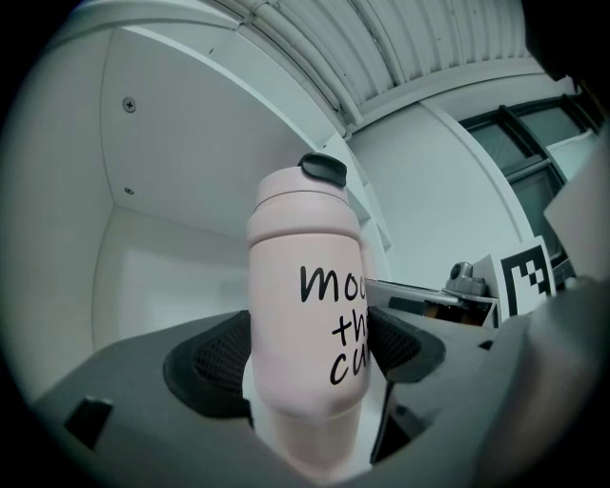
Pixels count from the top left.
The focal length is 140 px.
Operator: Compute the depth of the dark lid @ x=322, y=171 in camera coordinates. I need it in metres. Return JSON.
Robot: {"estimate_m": 0.086}
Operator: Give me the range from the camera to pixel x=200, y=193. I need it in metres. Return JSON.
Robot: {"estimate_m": 0.149}
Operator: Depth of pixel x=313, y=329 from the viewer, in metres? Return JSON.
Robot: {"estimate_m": 0.060}
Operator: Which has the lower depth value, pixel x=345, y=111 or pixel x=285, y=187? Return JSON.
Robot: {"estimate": "pixel x=285, y=187"}
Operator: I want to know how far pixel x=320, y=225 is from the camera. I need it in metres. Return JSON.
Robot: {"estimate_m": 0.074}
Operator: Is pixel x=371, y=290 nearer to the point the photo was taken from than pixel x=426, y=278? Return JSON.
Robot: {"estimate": true}
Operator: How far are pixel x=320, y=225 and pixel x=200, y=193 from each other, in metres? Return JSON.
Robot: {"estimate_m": 0.165}
